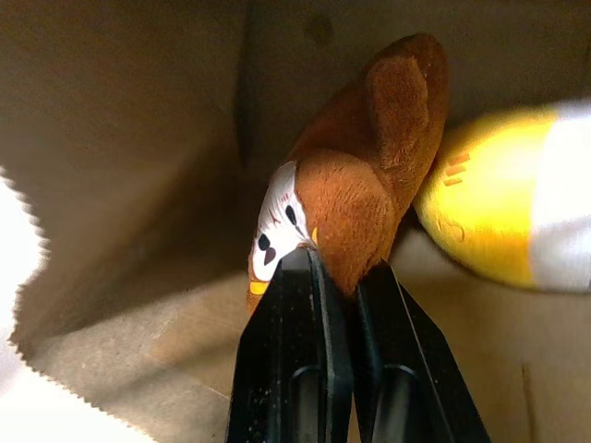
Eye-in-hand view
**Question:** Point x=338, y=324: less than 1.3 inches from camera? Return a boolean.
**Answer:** False

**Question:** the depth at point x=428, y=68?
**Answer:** It's 4.2 inches away.

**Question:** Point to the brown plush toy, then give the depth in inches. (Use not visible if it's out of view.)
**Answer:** x=360, y=184, 3.3 inches

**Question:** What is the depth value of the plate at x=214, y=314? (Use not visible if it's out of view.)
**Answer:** not visible

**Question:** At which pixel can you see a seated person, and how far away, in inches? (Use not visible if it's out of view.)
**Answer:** not visible

